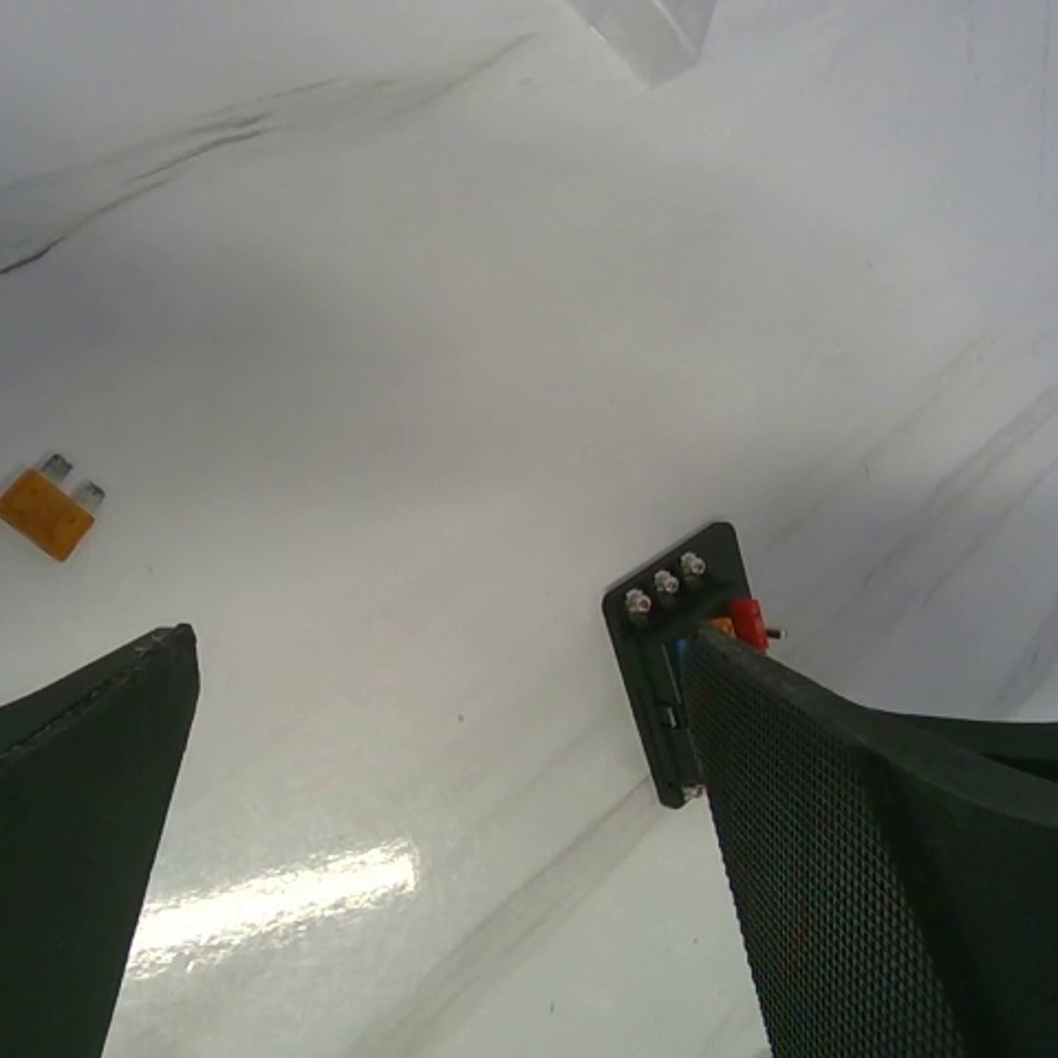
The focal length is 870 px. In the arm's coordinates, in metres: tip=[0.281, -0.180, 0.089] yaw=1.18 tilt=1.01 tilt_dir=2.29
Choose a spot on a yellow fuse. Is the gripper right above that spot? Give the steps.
Yellow fuse: pixel (54, 519)
Where the gripper would land: (223, 600)
Error right in the picture ≈ -0.040 m
Error up in the picture ≈ 0.021 m
Picture right, in the arm's axes = (cos(yaw), sin(yaw)) = (cos(1.18), sin(1.18)) = (0.381, 0.925)
Picture up, in the arm's axes = (-sin(yaw), cos(yaw)) = (-0.925, 0.381)
Move = error right × picture right + error up × picture up = -0.040 × (0.381, 0.925) + 0.021 × (-0.925, 0.381) = (-0.035, -0.029) m
Goal = tip + move = (0.281, -0.180) + (-0.035, -0.029) = (0.246, -0.209) m
Length of the move = √((-0.035)² + (-0.029)²) = 0.045 m
Lined up (within 0.02 m)? 0.045 ≥ 0.02, so no
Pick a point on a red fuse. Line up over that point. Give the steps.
Red fuse: pixel (743, 611)
Where the gripper would land: (223, 600)
Error right in the picture ≈ 0.169 m
Error up in the picture ≈ -0.011 m
Picture right, in the arm's axes = (cos(yaw), sin(yaw)) = (cos(1.18), sin(1.18)) = (0.381, 0.925)
Picture up, in the arm's axes = (-sin(yaw), cos(yaw)) = (-0.925, 0.381)
Move = error right × picture right + error up × picture up = 0.169 × (0.381, 0.925) + (-0.011) × (-0.925, 0.381) = (0.075, 0.152) m
Goal = tip + move = (0.281, -0.180) + (0.075, 0.152) = (0.356, -0.028) m
Length of the move = √(0.075² + 0.152²) = 0.169 m
Lined up already (within 0.02 m)? 0.169 ≥ 0.02, so no
